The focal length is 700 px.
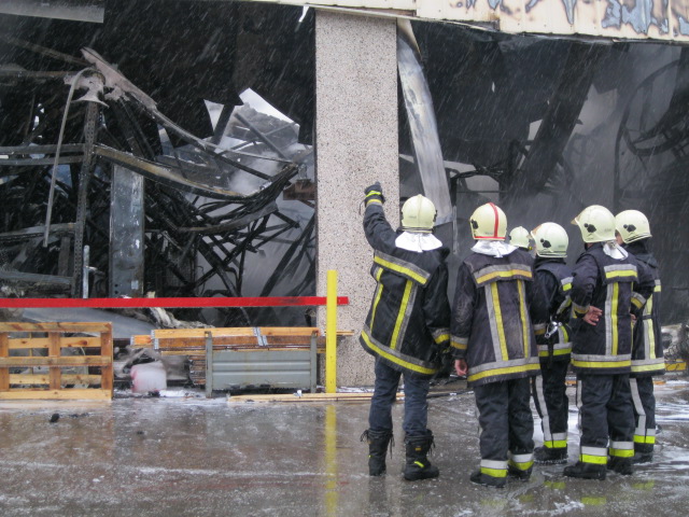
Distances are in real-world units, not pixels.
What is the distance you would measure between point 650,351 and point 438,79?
777cm

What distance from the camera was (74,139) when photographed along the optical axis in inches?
414

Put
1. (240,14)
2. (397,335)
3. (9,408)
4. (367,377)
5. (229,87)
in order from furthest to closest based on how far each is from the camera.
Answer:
1. (229,87)
2. (240,14)
3. (367,377)
4. (9,408)
5. (397,335)

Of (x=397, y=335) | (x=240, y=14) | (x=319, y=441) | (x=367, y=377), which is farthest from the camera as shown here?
(x=240, y=14)

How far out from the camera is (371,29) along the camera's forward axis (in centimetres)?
758

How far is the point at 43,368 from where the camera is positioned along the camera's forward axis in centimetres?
812

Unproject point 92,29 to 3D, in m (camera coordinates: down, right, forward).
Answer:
(-3.19, -3.52, 9.80)

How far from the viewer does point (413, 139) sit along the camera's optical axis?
793cm

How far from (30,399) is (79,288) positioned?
1.55 m

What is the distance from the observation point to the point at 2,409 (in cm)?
602

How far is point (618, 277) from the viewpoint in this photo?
14.2 feet

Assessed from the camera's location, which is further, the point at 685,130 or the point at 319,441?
the point at 685,130

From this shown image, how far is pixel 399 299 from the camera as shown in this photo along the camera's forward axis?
4.18m

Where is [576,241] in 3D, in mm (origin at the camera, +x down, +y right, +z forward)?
(-330, 4595, 13898)

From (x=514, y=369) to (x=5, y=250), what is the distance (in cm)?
746

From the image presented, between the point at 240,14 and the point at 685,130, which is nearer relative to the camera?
the point at 240,14

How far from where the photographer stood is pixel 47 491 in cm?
375

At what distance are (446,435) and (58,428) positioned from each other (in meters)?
2.92

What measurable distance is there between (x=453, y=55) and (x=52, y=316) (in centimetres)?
705

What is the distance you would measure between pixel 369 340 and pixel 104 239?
720cm

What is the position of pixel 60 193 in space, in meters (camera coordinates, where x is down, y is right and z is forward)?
(-0.94, -4.11, 10.16)

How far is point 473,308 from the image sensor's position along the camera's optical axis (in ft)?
13.5

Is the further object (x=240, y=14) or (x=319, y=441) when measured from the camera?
(x=240, y=14)
